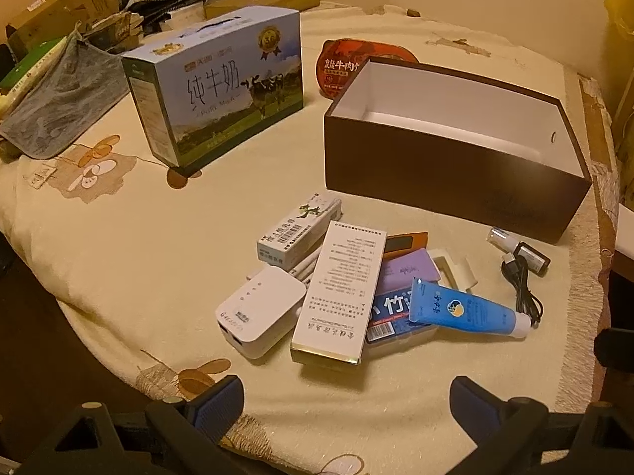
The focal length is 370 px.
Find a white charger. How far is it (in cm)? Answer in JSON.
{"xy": [259, 318], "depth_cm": 33.9}
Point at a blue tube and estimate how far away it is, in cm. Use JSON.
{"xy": [463, 313], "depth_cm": 36.3}
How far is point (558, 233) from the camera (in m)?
0.443
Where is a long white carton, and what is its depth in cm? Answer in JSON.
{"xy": [341, 293], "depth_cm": 32.9}
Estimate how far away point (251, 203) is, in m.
0.489
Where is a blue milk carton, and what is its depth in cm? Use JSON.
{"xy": [219, 82], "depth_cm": 46.1}
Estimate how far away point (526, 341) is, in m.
0.379
